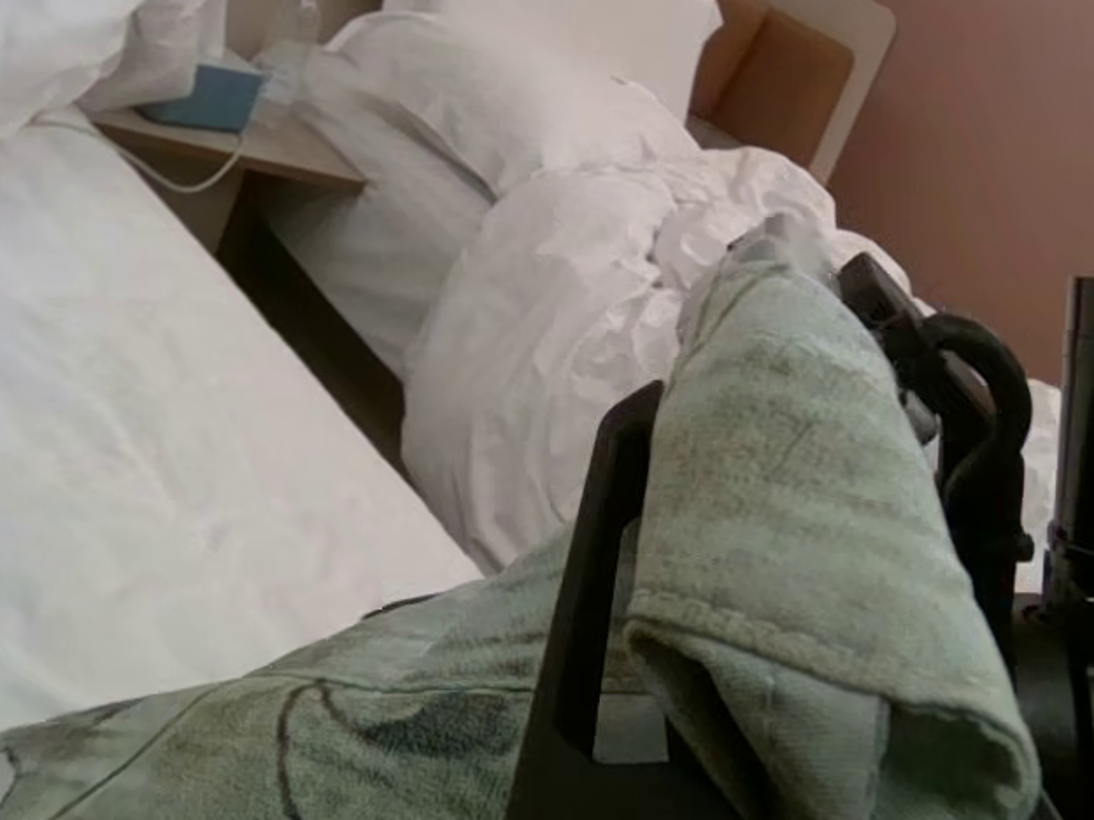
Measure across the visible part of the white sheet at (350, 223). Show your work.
Real span ≈ 27.0 cm
Edges: (305, 272), (426, 141)
Span in pixels = √((426 − 305)² + (272 − 141)²) = 178 px
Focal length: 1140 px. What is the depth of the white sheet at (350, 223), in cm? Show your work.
Distance = focal length × real span / span in pixels = 1140 × 27.0 / 178 = 172.9 cm
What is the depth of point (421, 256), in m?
1.54
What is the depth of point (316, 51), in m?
1.68
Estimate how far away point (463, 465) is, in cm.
125.9
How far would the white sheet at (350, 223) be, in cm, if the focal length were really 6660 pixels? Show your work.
Distance = focal length × real span / span in pixels = 6660 × 27.0 / 178 = 1010.2 cm
